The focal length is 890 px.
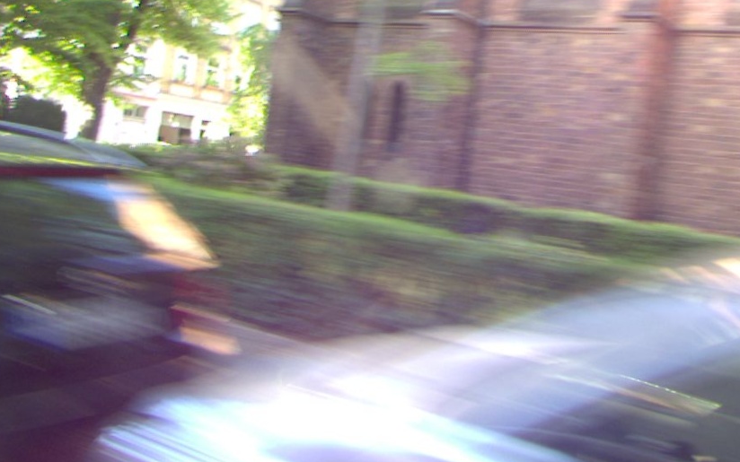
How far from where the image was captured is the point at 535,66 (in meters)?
19.9

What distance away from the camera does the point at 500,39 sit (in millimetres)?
20489

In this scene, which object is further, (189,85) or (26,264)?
(189,85)

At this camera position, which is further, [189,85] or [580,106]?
[189,85]

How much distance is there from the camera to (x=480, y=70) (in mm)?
20812

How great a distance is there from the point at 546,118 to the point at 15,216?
1674 centimetres

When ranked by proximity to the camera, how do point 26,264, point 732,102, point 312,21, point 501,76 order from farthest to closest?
point 312,21 > point 501,76 > point 732,102 > point 26,264

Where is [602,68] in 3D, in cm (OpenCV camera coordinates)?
(508, -341, 1878)

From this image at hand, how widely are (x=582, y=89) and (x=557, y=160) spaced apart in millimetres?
1616

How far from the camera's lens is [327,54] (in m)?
23.9

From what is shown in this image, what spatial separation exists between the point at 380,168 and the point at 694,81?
331 inches

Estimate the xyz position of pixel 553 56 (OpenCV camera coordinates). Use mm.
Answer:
(4177, -3799, 19619)

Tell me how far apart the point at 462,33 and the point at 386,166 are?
402 cm

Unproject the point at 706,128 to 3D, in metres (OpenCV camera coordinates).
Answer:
(6.87, -2.00, 17.29)

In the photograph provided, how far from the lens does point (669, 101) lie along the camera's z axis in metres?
17.8

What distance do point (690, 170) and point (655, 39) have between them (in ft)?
8.85

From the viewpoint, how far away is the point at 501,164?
2038 centimetres

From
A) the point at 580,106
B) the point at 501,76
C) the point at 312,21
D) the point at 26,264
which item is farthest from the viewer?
the point at 312,21

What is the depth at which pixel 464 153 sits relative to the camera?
21.0 meters

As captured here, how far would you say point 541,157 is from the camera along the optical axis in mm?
19727

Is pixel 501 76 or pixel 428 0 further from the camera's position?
pixel 428 0

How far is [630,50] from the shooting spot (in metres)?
17.2

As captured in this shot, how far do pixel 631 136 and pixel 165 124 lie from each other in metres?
43.7
